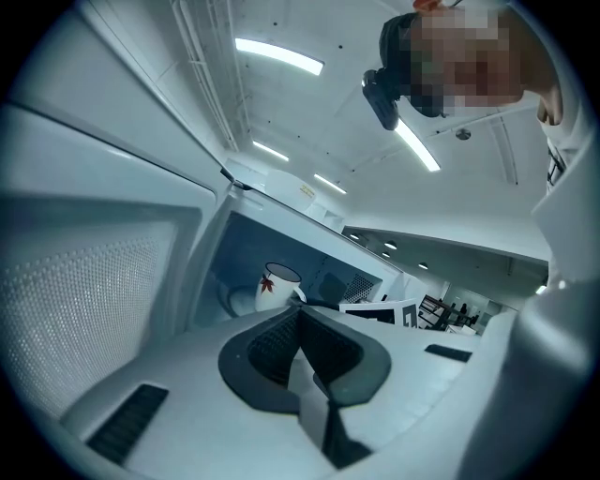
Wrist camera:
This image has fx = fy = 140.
I need to know: is the surface at (420, 288) over 0.45 m from the camera?
A. Yes
B. No
=> B
Is the surface at (180, 222) more than 0.15 m from where the picture was taken?
A. Yes
B. No
=> B
Estimate the camera's range to the surface at (240, 133).
A. 6.2 m
B. 4.2 m
=> B
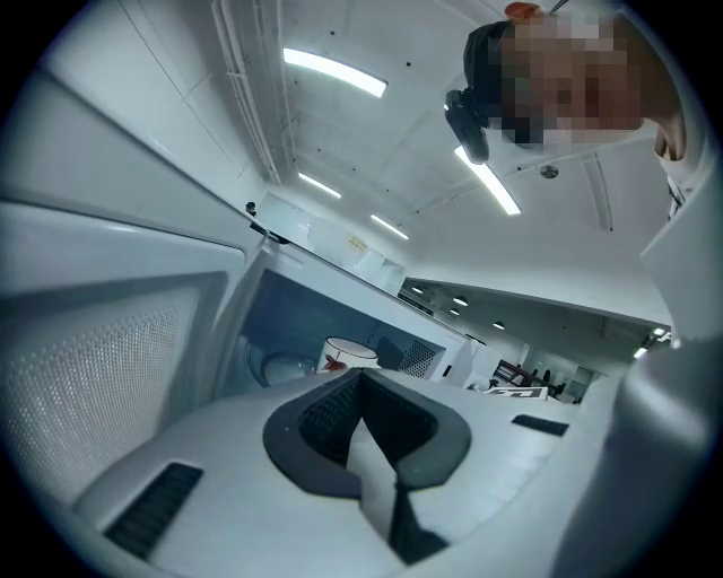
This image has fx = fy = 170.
I need to know: is the surface at (438, 241) over 2.3 m from the camera?
A. Yes
B. No
=> A
Is the surface at (348, 137) more than 6 m from where the picture was taken?
A. Yes
B. No
=> B
Estimate the camera's range to the surface at (489, 250).
A. 3.1 m
B. 1.7 m
=> A
